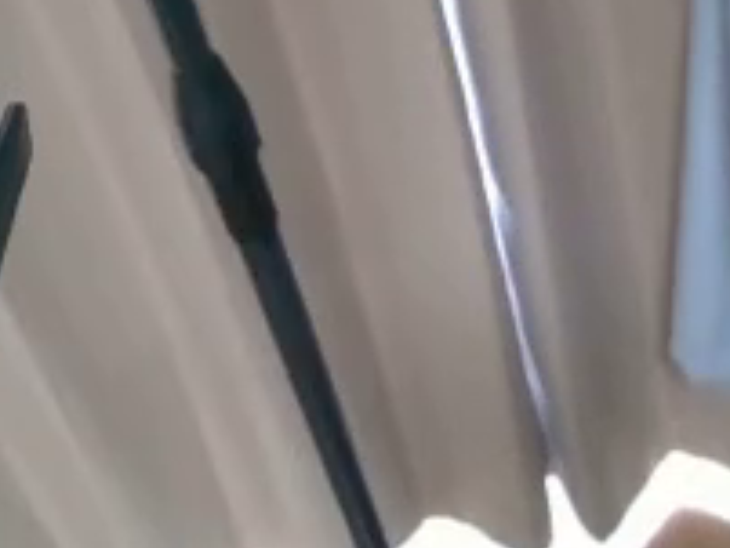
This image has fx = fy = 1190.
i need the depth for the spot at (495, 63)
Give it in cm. 83.6 cm from the camera.
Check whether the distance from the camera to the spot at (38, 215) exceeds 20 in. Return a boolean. True
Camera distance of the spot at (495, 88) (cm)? Looks like 85.2 cm.
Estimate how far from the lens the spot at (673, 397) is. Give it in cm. I'd estimate 114.3 cm.
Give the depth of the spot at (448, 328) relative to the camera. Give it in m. Roughly 1.050 m from the viewpoint.
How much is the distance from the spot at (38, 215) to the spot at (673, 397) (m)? 0.617 m or so.
